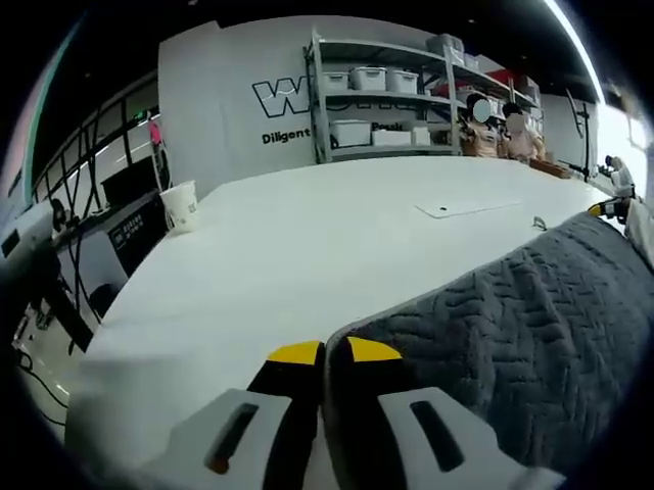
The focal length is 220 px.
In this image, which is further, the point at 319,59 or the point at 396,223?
the point at 319,59

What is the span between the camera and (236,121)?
191.4 centimetres

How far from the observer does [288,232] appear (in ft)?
0.913

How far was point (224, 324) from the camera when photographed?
0.478ft

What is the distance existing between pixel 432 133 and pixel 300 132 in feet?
5.767

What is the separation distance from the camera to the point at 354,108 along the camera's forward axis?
2185 millimetres

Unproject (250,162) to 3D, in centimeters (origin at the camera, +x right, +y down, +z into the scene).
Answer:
(-89.7, -91.4, 217.7)

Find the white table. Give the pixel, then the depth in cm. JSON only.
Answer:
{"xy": [307, 255], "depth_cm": 22.2}

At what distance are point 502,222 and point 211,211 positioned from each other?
55.2 cm

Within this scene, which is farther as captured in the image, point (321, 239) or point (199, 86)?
point (199, 86)

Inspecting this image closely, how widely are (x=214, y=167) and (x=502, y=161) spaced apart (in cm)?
255.8

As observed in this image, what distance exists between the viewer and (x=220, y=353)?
0.395ft

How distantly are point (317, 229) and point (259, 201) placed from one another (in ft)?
0.717

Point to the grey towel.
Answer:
(531,337)

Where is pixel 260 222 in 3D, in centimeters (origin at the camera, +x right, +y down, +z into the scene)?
(-11.1, -3.5, 32.5)

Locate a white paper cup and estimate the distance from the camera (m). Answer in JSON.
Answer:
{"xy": [181, 204], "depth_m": 0.306}

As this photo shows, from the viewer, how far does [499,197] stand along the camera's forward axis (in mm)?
335

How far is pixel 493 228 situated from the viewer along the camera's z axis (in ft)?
0.754

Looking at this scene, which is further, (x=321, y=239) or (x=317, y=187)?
(x=317, y=187)

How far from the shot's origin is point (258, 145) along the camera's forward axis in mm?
2120
